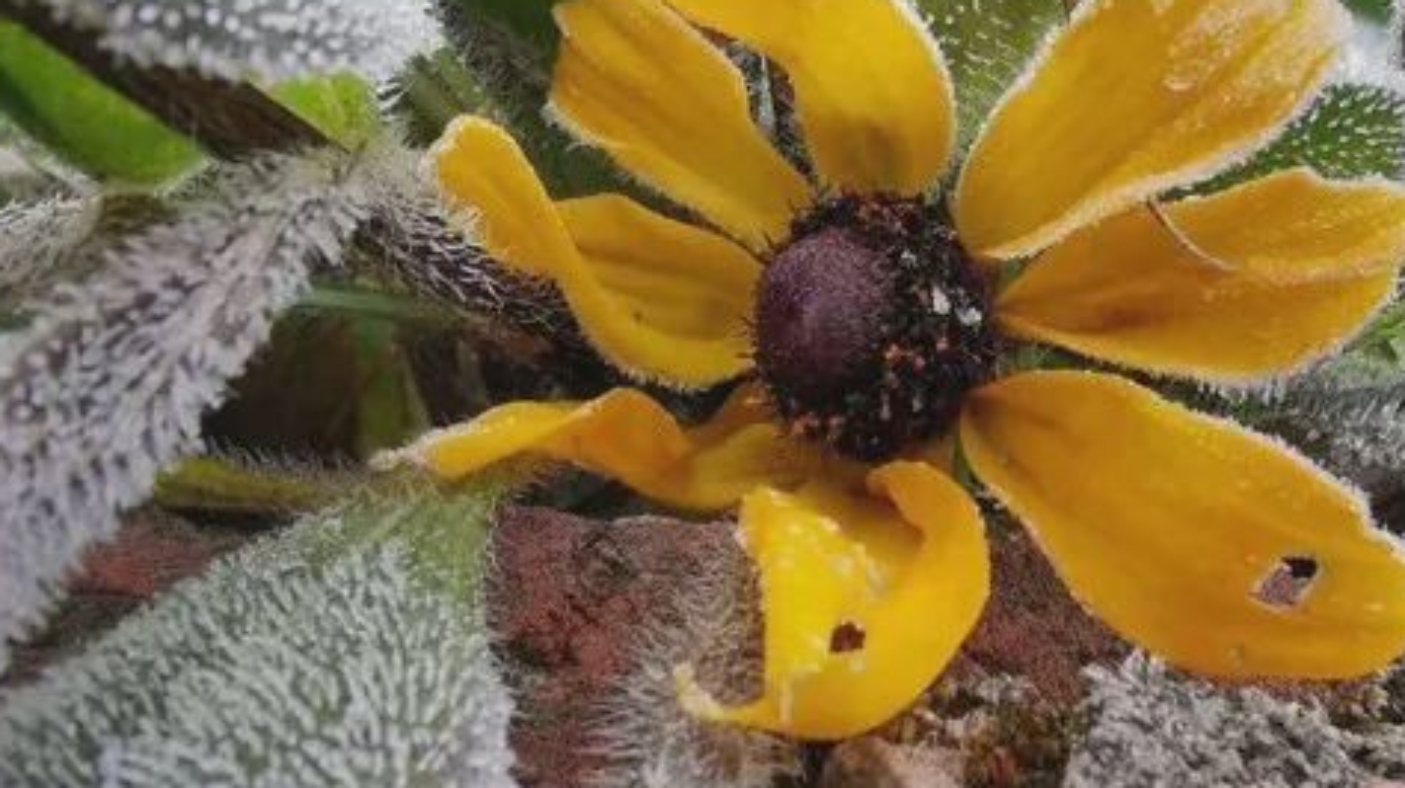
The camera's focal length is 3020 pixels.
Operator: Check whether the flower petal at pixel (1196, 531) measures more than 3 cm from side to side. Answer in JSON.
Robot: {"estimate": false}
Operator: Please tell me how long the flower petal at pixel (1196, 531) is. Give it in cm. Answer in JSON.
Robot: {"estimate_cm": 3.3}
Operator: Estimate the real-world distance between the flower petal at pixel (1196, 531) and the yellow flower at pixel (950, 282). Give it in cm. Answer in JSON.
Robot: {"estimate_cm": 2.9}
